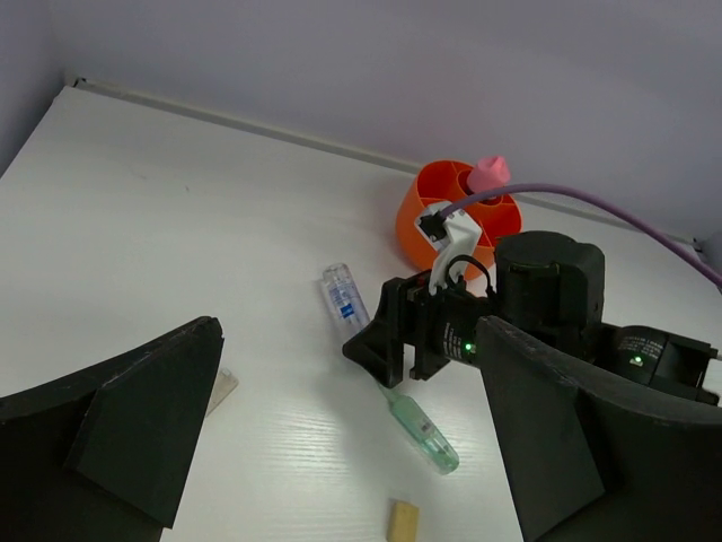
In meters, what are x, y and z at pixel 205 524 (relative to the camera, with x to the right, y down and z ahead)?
(-0.126, 0.196, 0.347)

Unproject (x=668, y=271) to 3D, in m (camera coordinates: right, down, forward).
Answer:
(0.542, -0.010, 0.778)

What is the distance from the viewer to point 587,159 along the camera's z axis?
0.740 m

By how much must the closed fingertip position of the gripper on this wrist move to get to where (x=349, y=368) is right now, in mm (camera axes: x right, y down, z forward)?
(-10, 80, 316)

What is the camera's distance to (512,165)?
2.450 ft

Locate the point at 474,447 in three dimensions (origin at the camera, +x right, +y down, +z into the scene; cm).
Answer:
(11.6, 17.9, 46.2)

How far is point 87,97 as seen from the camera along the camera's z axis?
1.843 ft

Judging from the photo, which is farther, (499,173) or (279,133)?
(279,133)

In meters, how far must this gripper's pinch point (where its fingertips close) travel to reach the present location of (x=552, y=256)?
0.196

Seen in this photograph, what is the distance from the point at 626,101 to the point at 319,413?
629mm

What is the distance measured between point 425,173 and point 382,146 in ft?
0.549

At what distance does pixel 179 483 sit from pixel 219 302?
1.166 feet

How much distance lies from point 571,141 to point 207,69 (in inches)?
22.31

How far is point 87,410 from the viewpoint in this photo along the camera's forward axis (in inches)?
3.16

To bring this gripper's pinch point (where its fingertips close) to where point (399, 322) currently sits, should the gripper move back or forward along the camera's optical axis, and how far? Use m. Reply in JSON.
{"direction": "forward", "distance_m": 0.226}

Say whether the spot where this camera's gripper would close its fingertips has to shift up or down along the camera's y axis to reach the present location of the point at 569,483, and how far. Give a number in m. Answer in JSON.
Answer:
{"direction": "down", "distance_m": 0.024}

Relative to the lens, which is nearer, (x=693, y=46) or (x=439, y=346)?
(x=439, y=346)

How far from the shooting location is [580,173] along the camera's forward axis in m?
0.763

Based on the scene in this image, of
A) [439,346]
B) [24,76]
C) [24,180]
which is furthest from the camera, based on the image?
[24,76]

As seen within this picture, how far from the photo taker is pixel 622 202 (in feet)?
2.688

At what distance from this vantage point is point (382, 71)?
61.2 centimetres

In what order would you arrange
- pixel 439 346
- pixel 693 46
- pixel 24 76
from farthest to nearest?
pixel 693 46 > pixel 24 76 > pixel 439 346

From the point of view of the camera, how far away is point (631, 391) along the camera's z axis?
82 mm

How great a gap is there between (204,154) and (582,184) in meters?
0.635

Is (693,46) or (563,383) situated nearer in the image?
(563,383)

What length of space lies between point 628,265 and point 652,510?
799 millimetres

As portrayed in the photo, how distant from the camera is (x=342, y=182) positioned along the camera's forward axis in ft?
2.062
